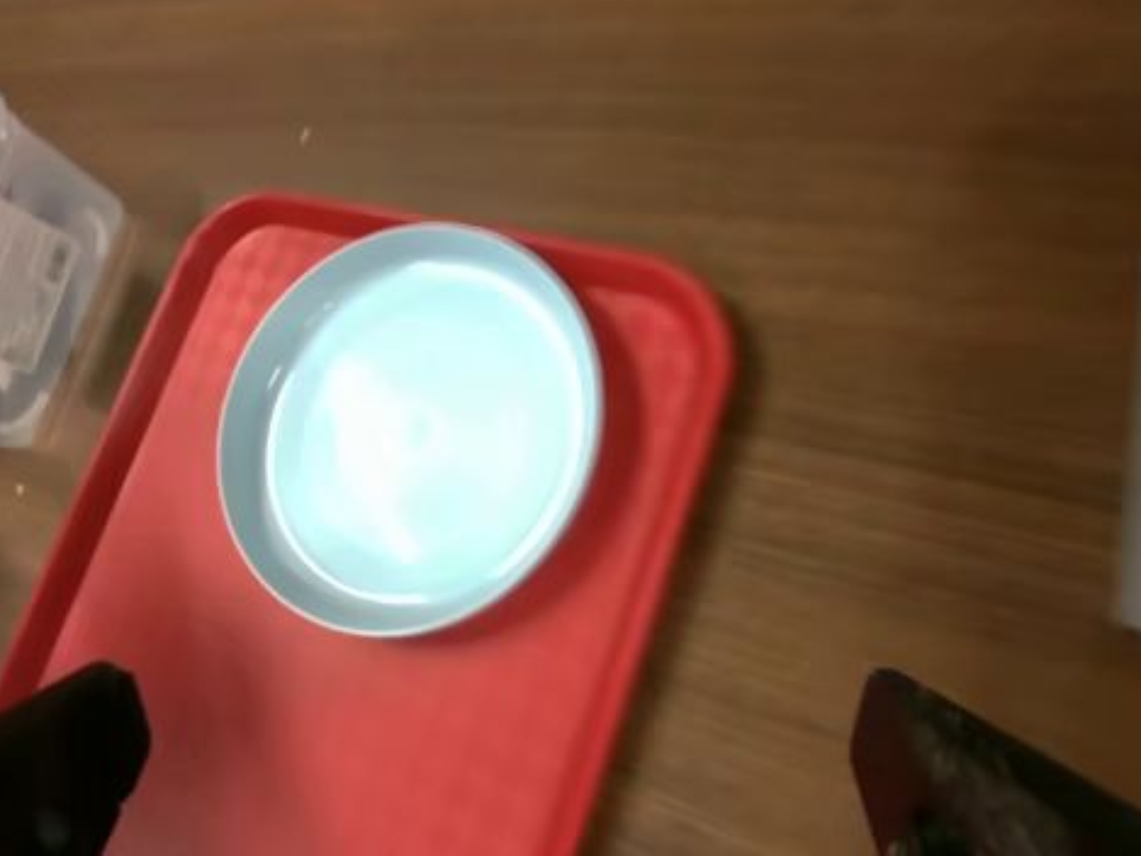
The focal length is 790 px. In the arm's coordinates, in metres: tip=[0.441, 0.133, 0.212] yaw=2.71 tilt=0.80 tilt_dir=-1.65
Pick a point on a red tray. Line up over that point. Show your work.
Red tray: pixel (349, 745)
Where the gripper would land: (689, 680)
Gap right in the image ≈ -0.143 m
Gap up in the image ≈ -0.029 m
Image right, in the arm's axes = (cos(yaw), sin(yaw)) = (cos(2.71), sin(2.71)) = (-0.908, 0.418)
Image up, in the arm's axes = (-sin(yaw), cos(yaw)) = (-0.418, -0.908)
Move = gap right × image right + gap up × image up = -0.143 × (-0.908, 0.418) + (-0.029) × (-0.418, -0.908) = (0.142, -0.033) m
New position = tip + move = (0.441, 0.133) + (0.142, -0.033) = (0.583, 0.100) m
Distance to move = √(0.142² + (-0.033)²) = 0.146 m
Lined up before moving (within 0.02 m)? 0.146 ≥ 0.02, so no
